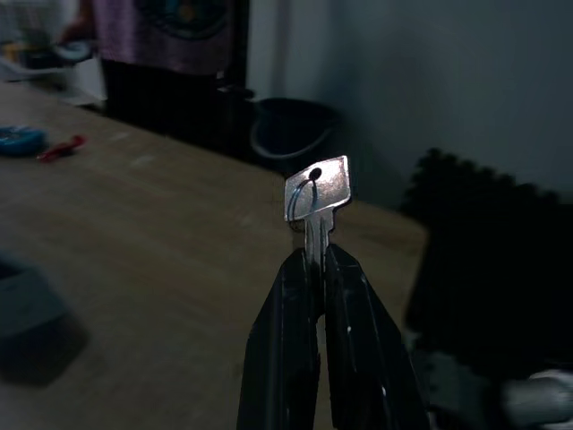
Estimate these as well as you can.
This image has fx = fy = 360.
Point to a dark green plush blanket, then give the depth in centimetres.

not found

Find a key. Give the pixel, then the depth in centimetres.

column 317, row 198, 12.3 centimeters

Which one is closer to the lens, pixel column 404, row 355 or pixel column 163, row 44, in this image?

pixel column 404, row 355

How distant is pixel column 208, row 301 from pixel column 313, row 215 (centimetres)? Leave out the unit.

22.3

